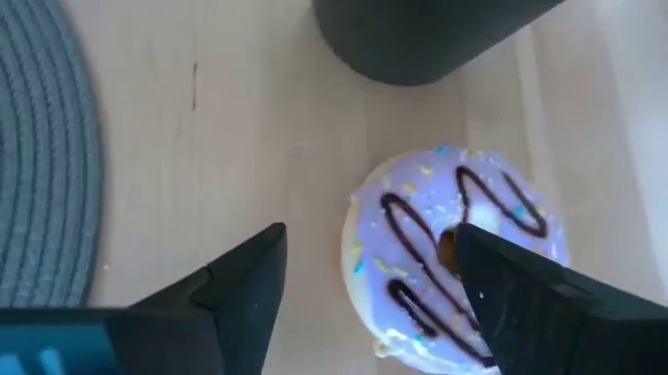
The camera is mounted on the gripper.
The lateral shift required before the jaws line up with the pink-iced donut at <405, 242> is 13 mm right.
